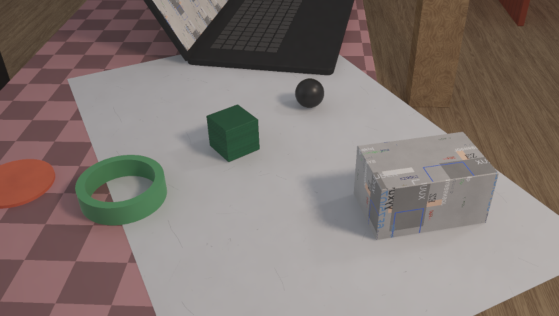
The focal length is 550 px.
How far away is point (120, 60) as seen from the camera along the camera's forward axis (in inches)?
35.90

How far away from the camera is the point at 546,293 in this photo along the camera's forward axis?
148.8 centimetres

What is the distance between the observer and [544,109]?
2.255m

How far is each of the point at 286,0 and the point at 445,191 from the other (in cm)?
66.2

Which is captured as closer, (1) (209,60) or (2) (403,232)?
(2) (403,232)

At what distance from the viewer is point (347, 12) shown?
1031mm

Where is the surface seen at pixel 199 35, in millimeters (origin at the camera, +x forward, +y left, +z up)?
(935, 135, 206)

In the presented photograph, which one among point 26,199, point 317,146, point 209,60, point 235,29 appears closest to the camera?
point 26,199

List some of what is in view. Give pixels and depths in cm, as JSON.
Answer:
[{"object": "ball", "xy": [309, 93], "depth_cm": 74.7}, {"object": "block", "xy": [233, 132], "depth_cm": 65.4}, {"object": "box", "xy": [423, 184], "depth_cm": 52.7}]

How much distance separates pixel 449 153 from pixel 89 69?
594mm

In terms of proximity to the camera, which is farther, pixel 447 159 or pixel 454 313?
pixel 447 159

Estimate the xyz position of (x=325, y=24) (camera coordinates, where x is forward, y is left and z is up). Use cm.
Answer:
(98.4, -8.3, 23.7)

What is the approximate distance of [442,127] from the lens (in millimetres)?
2164

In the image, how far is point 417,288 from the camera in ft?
1.665

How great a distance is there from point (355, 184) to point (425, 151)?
0.277 ft

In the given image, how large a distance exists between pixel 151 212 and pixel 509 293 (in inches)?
14.37

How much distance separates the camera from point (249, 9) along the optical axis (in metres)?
1.050

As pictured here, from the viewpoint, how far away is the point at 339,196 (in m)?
0.617
